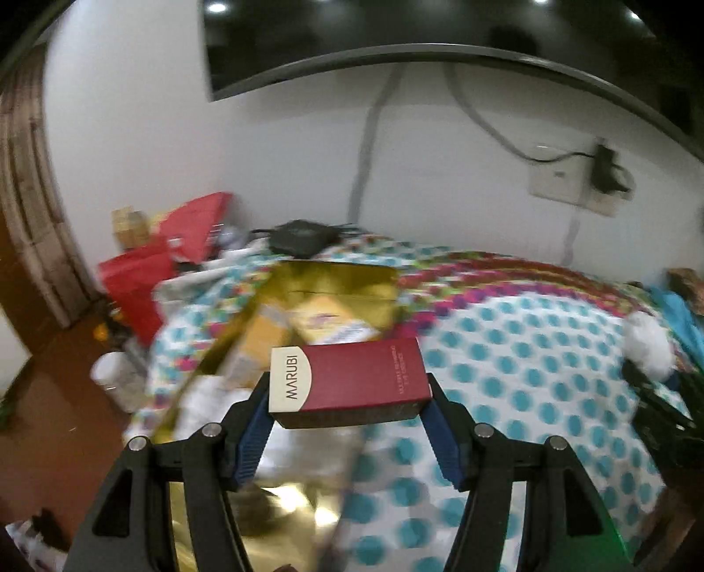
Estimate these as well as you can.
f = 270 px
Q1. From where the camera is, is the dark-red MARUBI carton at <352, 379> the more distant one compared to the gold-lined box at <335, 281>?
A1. No

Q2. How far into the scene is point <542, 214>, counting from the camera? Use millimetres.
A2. 338 millimetres

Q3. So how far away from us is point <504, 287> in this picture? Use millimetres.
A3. 337 millimetres

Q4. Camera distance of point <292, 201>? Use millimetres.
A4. 507 millimetres

